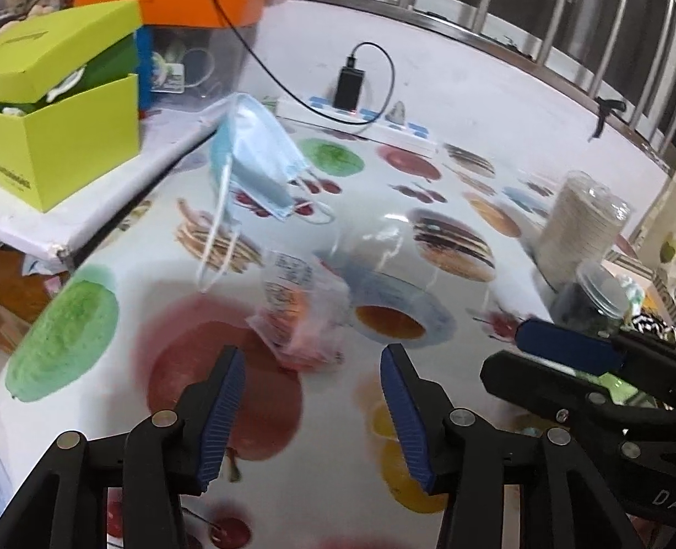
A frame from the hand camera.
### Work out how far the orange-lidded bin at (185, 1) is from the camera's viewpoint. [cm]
28.5

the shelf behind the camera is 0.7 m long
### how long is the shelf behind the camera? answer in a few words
0.7 m

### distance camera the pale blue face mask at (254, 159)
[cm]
24.2

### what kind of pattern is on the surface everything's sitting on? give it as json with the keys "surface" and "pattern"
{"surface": "table", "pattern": "food and fruit prints"}

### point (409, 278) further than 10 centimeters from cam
yes

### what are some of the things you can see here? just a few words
face mask, power strip, green box, clear packet, jar

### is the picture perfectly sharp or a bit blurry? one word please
blurry

